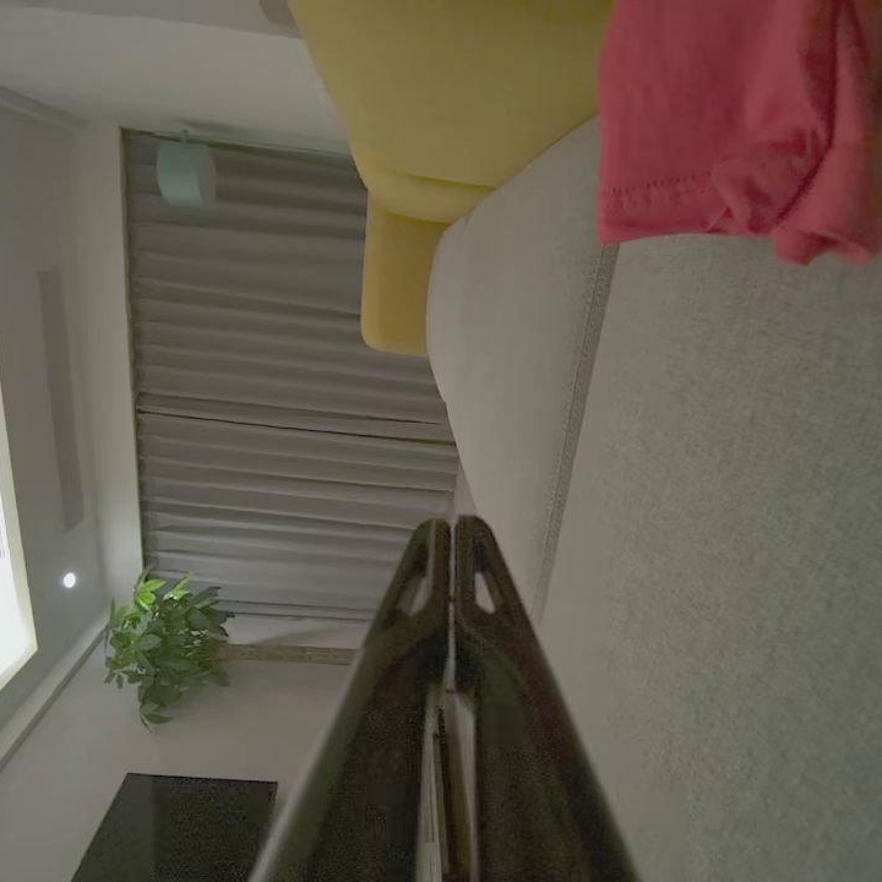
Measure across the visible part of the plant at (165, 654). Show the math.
Physical size ≈ 73.5 cm
Opposite edges: (159, 723), (171, 587)
Size in the image = √((171 − 159)² + (723 − 587)²) = 137 px
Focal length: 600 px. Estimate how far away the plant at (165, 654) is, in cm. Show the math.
Distance from the camera = focal length × physical size / size in the image = 600 × 73.5 / 137 = 321.9 cm
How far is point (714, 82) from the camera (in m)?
0.157
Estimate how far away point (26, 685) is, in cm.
325.0
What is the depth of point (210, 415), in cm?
371.5
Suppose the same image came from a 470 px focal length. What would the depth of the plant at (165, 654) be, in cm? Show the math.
Distance from the camera = focal length × physical size / size in the image = 470 × 73.5 / 137 = 252.2 cm
